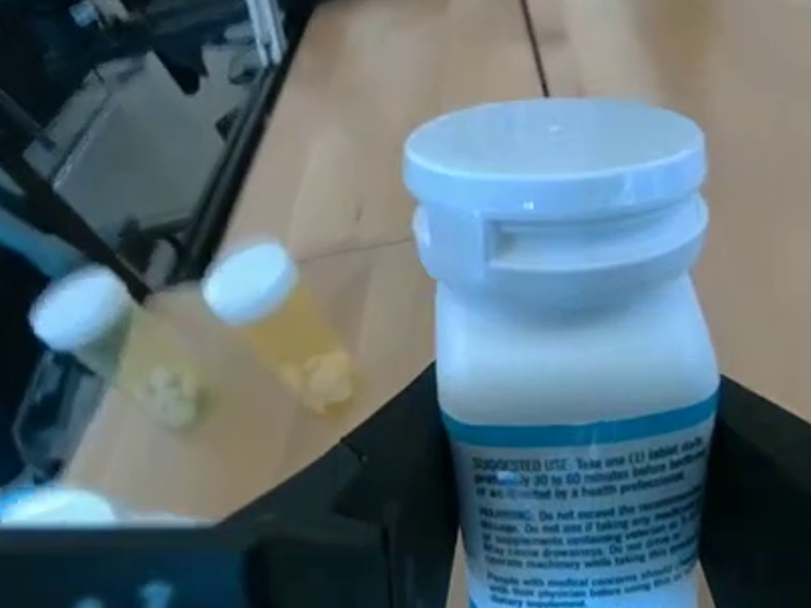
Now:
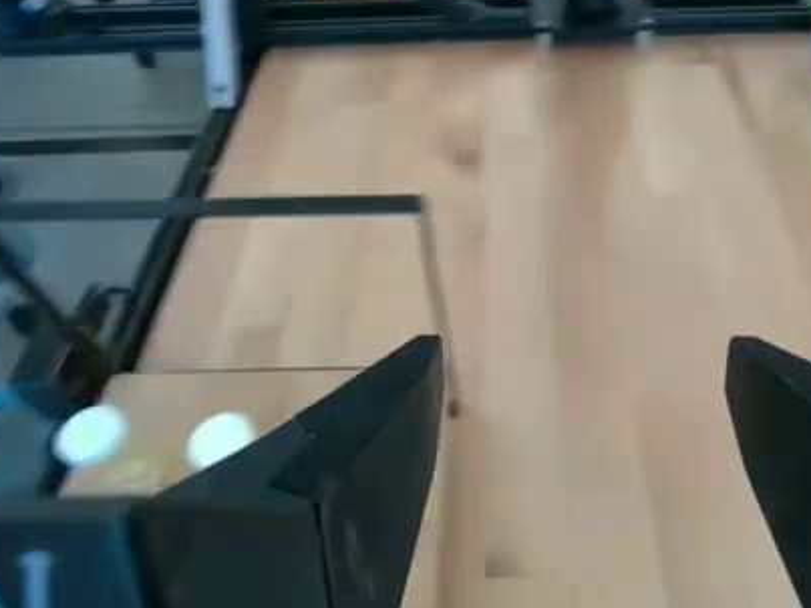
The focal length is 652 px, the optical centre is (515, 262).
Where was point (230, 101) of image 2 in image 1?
[278, 58]
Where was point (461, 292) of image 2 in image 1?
hidden
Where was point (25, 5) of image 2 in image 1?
[79, 18]
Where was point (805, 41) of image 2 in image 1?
out of view
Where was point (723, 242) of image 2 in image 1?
out of view
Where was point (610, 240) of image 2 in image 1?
[748, 69]
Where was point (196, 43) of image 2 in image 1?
[242, 15]
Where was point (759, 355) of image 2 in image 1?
on the gripper
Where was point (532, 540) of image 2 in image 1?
hidden
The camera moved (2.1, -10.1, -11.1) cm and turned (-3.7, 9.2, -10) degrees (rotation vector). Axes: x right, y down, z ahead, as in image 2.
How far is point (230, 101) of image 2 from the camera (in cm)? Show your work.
Same point in image 1: (278, 58)
Lens distortion: small
Without the rotation = (278, 58) rotated by (3.7, -9.2, 10) degrees = (192, -58)
Shift in y = -58 - 101 = -159 px
Pixels from centre = -58 - 262 = -320 px
Depth = (focal length * move down - pixels from centre * move ahead) / shift = (652 * (-10.1) - (-320) * (-11.1)) / (-159) = (-6585.2 - 3552) / (-159) = -10137.2 / (-159) = 63.8 cm
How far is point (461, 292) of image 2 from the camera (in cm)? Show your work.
Same point in image 1: hidden, so can't triangulate
Estimated depth: about 47.0 cm
